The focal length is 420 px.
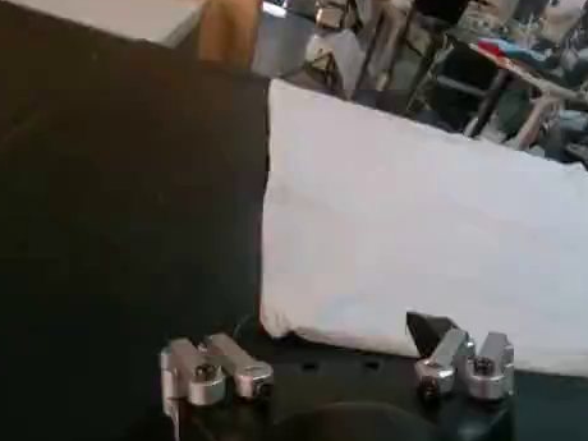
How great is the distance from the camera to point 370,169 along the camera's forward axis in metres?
0.50

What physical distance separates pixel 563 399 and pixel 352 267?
0.17 m

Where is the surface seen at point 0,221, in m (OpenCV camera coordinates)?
(-0.202, 0.001, 0.298)

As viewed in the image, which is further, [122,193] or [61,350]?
[122,193]

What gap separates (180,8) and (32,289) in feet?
3.10

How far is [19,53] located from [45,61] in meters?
0.03

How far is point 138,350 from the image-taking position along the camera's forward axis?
0.24 meters

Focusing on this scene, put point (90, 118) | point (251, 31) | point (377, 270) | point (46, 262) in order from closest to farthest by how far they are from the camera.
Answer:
point (46, 262) < point (377, 270) < point (90, 118) < point (251, 31)

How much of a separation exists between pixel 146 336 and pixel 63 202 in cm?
14.7

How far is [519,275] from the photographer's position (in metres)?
0.39

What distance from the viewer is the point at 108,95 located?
51.0 cm

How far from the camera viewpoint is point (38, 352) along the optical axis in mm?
227

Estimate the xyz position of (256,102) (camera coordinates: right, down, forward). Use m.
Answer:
(-0.053, -0.168, 0.607)

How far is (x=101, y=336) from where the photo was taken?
0.24 meters

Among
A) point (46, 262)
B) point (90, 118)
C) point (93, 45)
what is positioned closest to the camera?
point (46, 262)

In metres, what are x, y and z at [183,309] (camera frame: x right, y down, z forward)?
(-0.070, 0.057, 0.273)

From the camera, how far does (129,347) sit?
0.24 meters

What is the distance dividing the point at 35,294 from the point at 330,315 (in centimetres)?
18.2

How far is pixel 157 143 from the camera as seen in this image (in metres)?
0.45

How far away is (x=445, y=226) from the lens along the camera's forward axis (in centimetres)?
43.0

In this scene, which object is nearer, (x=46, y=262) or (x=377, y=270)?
(x=46, y=262)

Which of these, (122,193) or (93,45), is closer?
(122,193)
